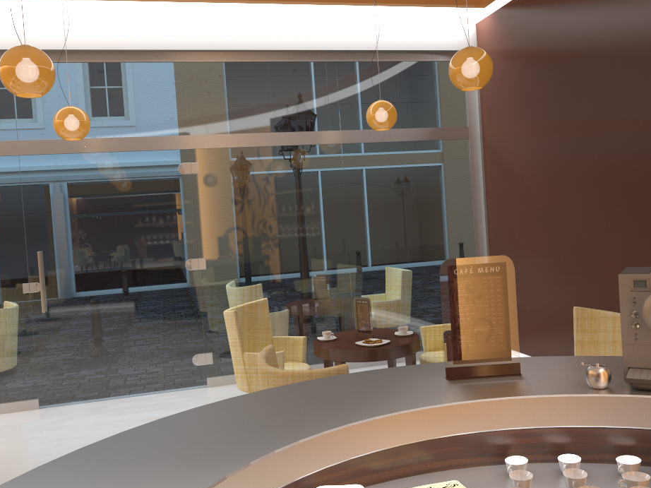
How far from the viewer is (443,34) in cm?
708

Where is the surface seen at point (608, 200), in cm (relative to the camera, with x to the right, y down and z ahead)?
(235, -36, 521)

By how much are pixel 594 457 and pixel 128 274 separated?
5.19 meters

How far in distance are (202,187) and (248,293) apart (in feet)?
3.98

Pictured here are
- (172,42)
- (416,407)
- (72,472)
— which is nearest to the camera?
(72,472)

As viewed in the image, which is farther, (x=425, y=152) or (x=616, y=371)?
(x=425, y=152)

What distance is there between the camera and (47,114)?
614 cm

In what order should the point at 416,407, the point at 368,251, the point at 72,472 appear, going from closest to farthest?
the point at 72,472
the point at 416,407
the point at 368,251

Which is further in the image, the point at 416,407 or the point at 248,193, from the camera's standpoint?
the point at 248,193

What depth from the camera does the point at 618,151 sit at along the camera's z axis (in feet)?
16.5

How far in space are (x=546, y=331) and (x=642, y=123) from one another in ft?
7.78

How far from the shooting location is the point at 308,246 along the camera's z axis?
6830mm

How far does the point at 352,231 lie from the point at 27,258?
3341mm

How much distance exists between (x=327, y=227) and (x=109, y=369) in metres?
2.70

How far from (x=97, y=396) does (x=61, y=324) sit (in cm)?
81

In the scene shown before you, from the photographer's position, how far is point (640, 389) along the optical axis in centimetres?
189

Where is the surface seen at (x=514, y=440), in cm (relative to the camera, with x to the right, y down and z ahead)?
(63, 65, 210)

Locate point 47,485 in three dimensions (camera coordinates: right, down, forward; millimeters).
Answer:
(-649, 564, 1464)

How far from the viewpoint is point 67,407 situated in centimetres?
615

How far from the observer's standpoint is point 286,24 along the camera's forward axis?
6.62 m

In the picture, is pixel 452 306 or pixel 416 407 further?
pixel 452 306

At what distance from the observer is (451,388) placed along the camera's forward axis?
2.05 meters

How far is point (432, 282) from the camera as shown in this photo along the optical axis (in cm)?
720
